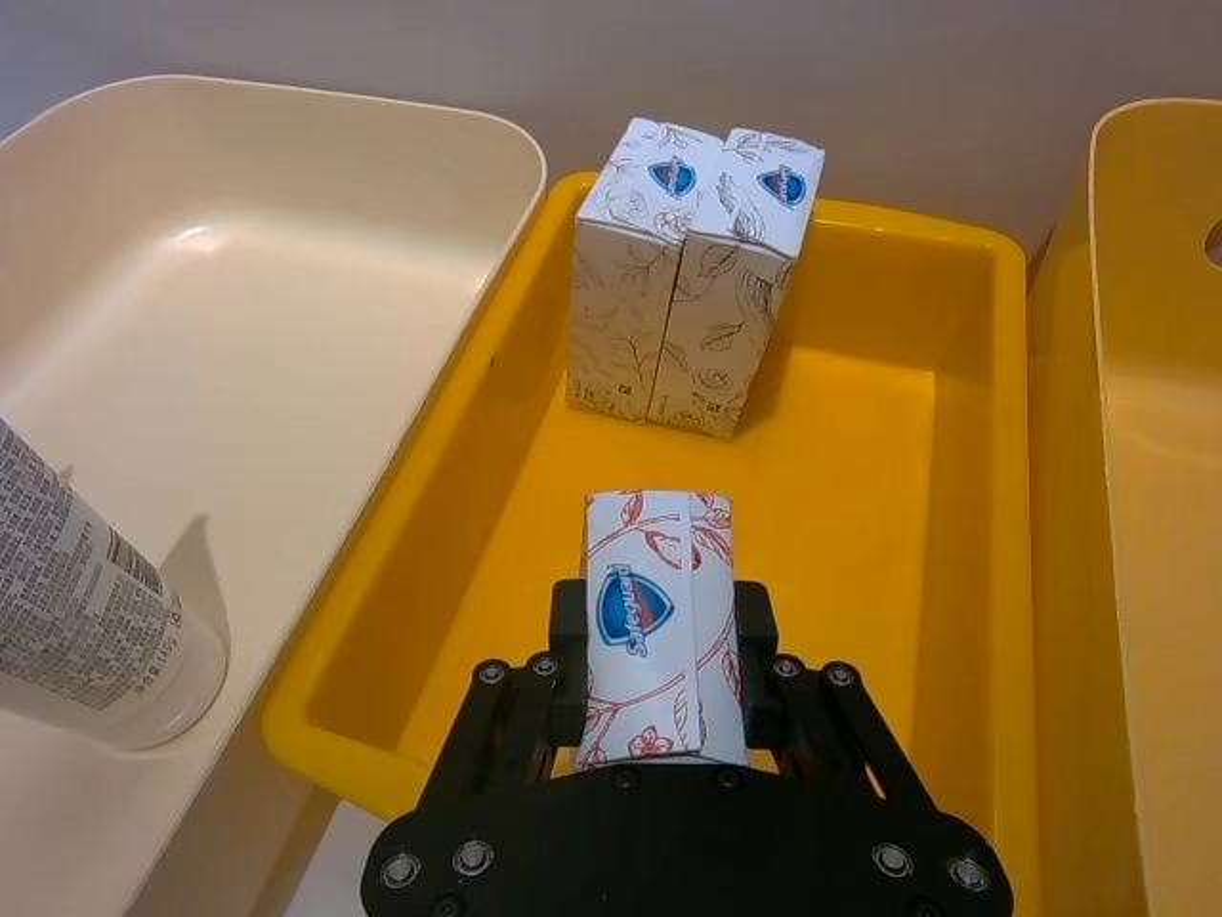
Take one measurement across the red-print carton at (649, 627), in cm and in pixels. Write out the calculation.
Physical size ≈ 3.0 cm
Edges: (589, 629), (734, 626)
Apparent size = √((734 - 589)² + (629 - 626)²) = 145 px
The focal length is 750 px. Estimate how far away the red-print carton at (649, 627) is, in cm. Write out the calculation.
Distance from the camera = focal length · physical size / apparent size = 750 · 3.0 / 145 = 15.5 cm
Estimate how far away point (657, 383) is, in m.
0.29
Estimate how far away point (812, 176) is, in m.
0.25
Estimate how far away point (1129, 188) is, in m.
0.26
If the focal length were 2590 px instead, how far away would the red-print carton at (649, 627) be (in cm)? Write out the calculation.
Distance from the camera = focal length · physical size / apparent size = 2590 · 3.0 / 145 = 53.6 cm
